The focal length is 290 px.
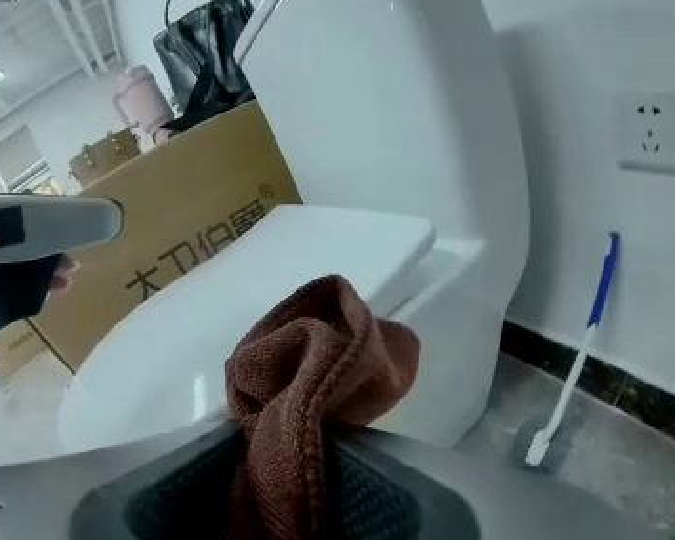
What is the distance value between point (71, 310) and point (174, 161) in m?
0.371

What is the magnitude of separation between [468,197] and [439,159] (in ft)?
0.141

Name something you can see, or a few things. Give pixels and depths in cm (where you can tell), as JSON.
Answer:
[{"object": "brown cloth", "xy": [300, 451], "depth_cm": 8.0}, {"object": "toilet brush", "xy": [565, 399]}]

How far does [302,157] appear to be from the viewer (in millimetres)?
442

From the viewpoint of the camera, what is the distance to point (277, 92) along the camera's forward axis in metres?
0.382

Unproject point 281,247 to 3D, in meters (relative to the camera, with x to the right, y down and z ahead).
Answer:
(-0.070, -0.029, 0.356)

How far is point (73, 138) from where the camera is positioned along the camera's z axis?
245.7cm

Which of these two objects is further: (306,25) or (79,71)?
(79,71)

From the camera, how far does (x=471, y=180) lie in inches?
9.90

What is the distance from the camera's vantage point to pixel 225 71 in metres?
0.529

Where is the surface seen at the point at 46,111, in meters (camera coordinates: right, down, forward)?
(-3.470, -2.046, 2.193)

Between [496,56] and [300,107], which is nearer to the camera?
[496,56]

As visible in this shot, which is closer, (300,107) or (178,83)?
(300,107)

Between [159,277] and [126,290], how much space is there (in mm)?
74

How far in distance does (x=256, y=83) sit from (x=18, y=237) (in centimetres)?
43.6

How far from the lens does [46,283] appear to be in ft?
0.429

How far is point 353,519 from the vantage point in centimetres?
7.7

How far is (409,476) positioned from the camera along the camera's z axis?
66 millimetres
